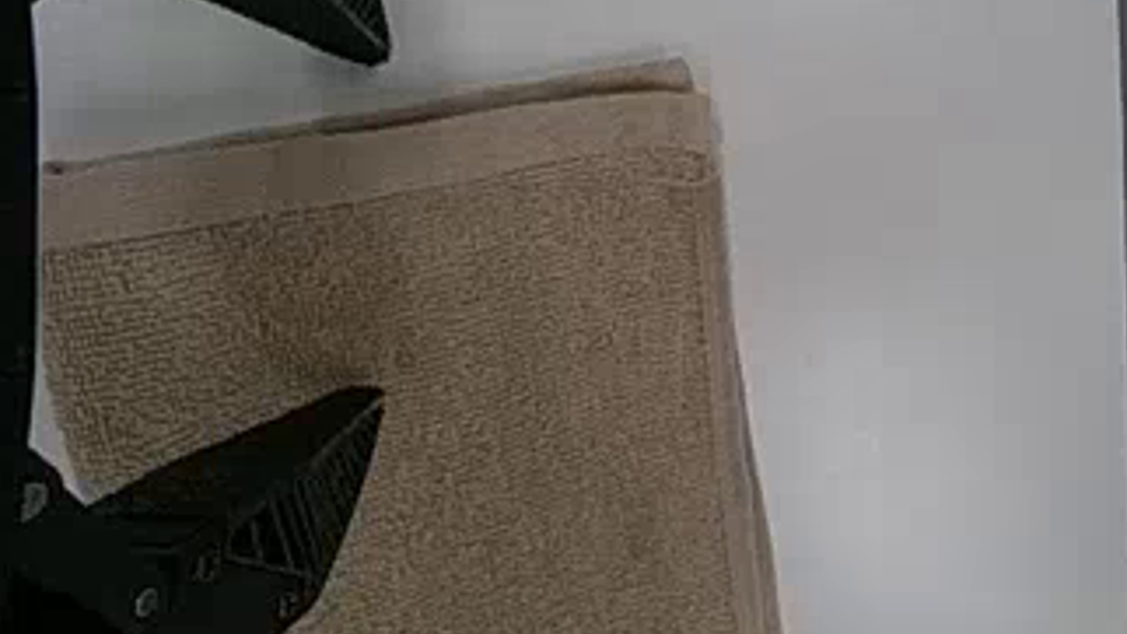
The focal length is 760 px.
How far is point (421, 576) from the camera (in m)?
0.207
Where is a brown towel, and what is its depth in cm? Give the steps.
Location: (456, 253)
Opposite edges: (66, 439), (733, 353)
Span in pixels = √((733 - 66)² + (439 - 353)²) = 673 px
Physical span ≈ 16.9 cm
Distance = focal length × physical span / span in pixels = 760 × 16.9 / 673 = 19.1 cm
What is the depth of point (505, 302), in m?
0.205
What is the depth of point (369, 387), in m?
0.192
